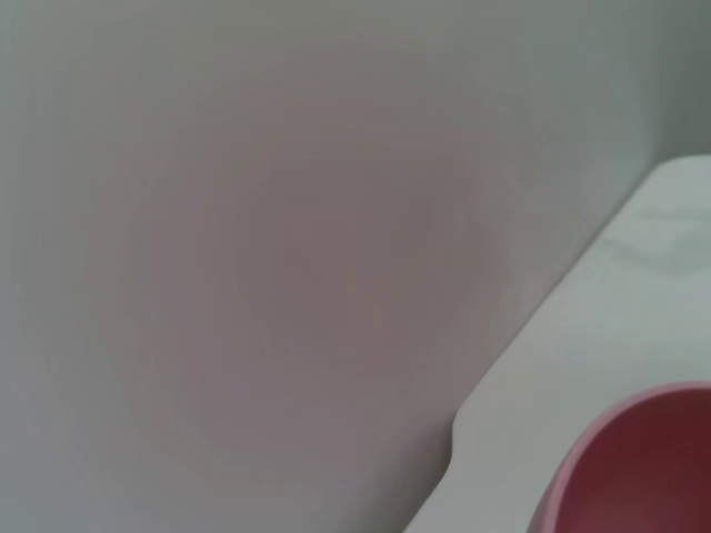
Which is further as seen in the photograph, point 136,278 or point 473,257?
point 473,257

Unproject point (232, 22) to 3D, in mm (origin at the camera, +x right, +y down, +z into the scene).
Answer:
(-55, -118, 325)

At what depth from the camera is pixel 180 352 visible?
0.318 metres

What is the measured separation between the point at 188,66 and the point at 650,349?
1.090ft

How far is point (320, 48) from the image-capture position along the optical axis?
0.364 m

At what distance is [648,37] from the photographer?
0.648 m

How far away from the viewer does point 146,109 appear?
29.7 centimetres

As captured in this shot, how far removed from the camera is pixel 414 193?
0.428 meters

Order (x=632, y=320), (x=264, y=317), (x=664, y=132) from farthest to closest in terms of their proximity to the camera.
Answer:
1. (x=664, y=132)
2. (x=632, y=320)
3. (x=264, y=317)

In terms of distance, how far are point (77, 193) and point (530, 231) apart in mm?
352

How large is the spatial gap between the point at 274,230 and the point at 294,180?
0.030 m

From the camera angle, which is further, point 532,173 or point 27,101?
point 532,173

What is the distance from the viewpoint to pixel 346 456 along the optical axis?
1.301 feet

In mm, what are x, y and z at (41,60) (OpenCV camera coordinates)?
(-119, -81, 266)

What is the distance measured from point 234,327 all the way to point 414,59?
0.202m

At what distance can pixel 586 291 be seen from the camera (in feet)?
1.720

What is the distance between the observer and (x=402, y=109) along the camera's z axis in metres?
0.414

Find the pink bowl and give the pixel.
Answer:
[646,468]
